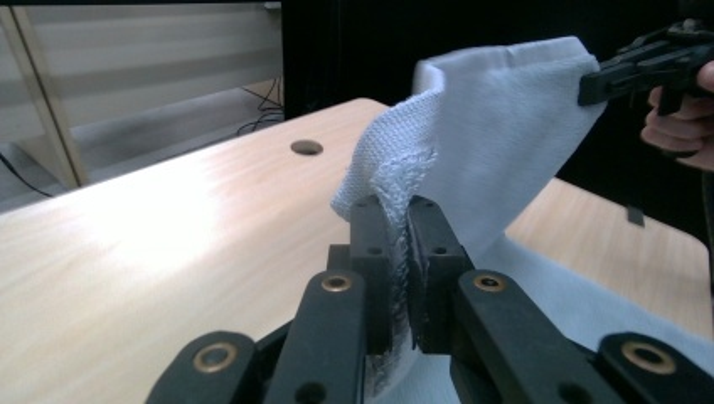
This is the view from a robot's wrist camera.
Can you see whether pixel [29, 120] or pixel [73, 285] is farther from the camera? pixel [29, 120]
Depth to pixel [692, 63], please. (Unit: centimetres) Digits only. 26.0
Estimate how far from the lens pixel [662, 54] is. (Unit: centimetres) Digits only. 28.1
